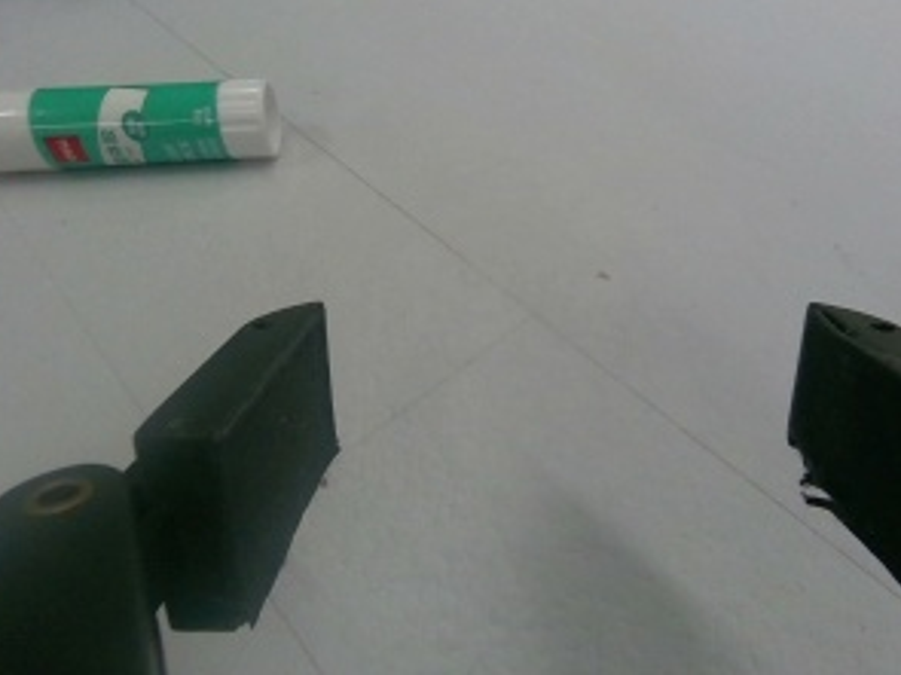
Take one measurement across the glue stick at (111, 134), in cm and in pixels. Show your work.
Physical size ≈ 2.3 cm
Edges: (109, 88), (113, 164)
Size in the image = √((113 - 109)² + (164 - 88)²) = 76 px
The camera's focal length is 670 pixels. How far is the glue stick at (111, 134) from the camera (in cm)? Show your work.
Depth = focal length × physical size / size in the image = 670 × 2.3 / 76 = 20.3 cm
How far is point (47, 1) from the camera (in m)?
0.302
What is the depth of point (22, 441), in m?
0.154
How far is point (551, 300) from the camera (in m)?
0.186
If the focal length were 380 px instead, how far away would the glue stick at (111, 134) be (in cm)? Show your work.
Depth = focal length × physical size / size in the image = 380 × 2.3 / 76 = 11.5 cm
